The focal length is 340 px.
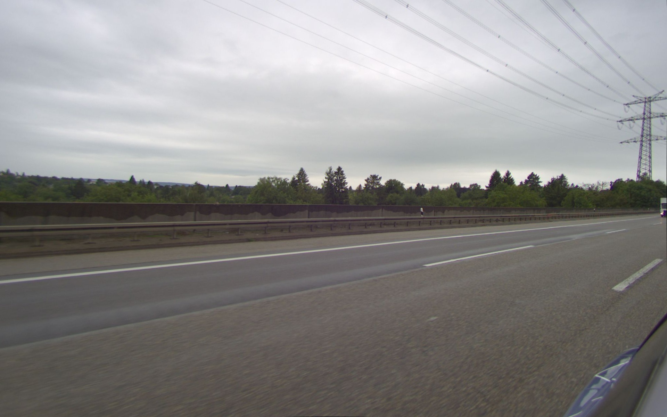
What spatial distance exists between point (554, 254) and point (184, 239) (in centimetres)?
1256

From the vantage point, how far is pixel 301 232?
16.2 m

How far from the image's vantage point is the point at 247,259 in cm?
913

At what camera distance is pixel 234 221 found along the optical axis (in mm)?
14393

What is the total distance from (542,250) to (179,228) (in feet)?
42.1

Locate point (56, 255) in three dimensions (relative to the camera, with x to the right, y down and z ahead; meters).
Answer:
(-7.61, 1.37, 9.61)

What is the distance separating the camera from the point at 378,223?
22.0 meters

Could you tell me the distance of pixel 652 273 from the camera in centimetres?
768

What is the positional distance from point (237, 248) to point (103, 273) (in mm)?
4511

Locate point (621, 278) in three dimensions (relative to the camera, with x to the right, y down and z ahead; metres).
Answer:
(6.00, 1.47, 7.08)

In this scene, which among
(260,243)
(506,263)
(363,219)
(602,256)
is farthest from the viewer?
(363,219)

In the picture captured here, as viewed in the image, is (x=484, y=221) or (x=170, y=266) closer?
(x=170, y=266)

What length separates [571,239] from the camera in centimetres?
1527

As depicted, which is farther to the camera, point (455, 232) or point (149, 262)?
point (455, 232)

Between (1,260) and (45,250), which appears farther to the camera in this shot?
(45,250)

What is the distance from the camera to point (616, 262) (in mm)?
9154

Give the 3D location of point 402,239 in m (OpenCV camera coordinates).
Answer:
(3.02, 1.40, 14.29)

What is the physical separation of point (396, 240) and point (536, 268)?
6247 millimetres

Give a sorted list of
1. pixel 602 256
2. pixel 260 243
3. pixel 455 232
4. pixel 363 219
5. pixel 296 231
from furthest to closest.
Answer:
pixel 363 219
pixel 455 232
pixel 296 231
pixel 260 243
pixel 602 256

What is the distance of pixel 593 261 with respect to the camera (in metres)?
9.29

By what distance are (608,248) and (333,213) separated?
12.1 m

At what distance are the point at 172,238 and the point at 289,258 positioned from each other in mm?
5973

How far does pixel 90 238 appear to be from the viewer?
12153 millimetres
